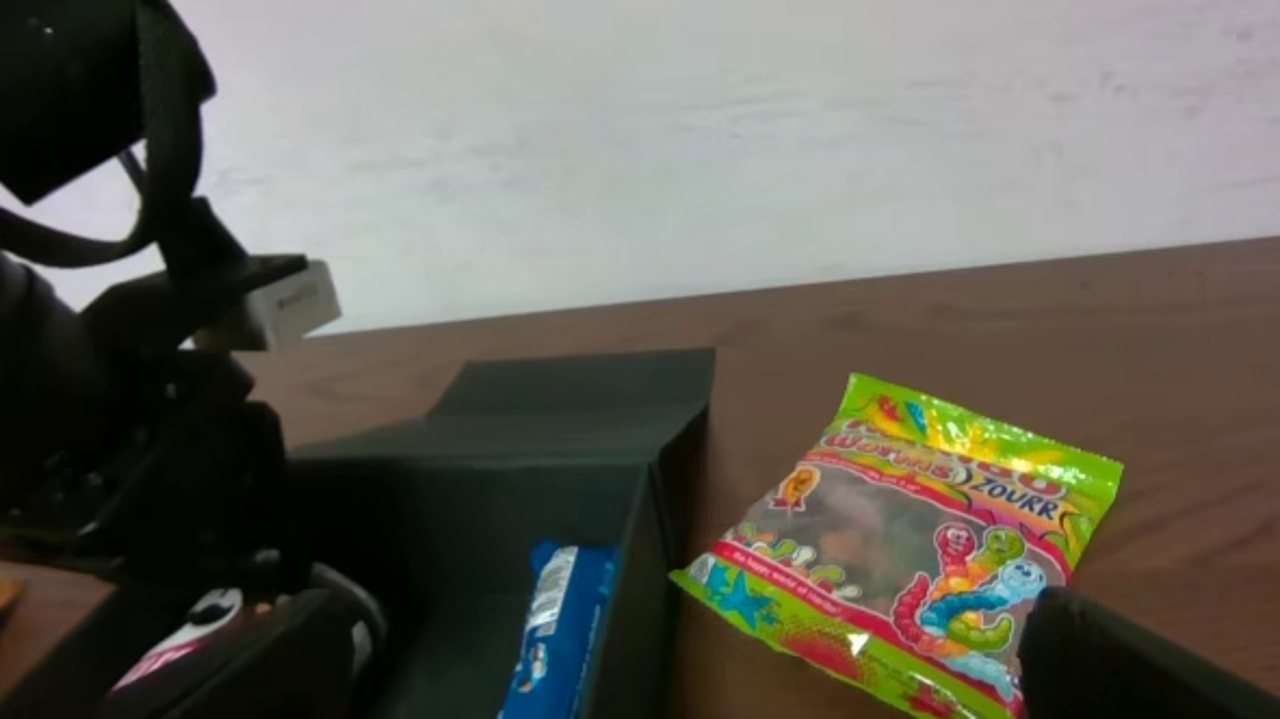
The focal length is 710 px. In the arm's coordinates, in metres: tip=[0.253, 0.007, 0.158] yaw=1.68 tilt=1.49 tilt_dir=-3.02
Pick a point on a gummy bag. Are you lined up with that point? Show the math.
Gummy bag: pixel (882, 566)
Spot straight below the gripper: below the picture
Offset right in the picture ≈ 0.063 m
Offset up in the picture ≈ 0.151 m
Picture right, in the arm's axes = (cos(yaw), sin(yaw)) = (cos(1.68), sin(1.68)) = (-0.109, 0.994)
Picture up, in the arm's axes = (-sin(yaw), cos(yaw)) = (-0.994, -0.109)
Move = offset right * picture right + offset up * picture up = 0.063 * (-0.109, 0.994) + 0.151 * (-0.994, -0.109) = (-0.157, 0.046) m
New position = tip + move = (0.253, 0.007) + (-0.157, 0.046) = (0.096, 0.053) m
Distance to move = sqrt((-0.157)^2 + 0.046^2) = 0.164 m
Lined up (within 0.02 m)? 0.164 >= 0.02, so no
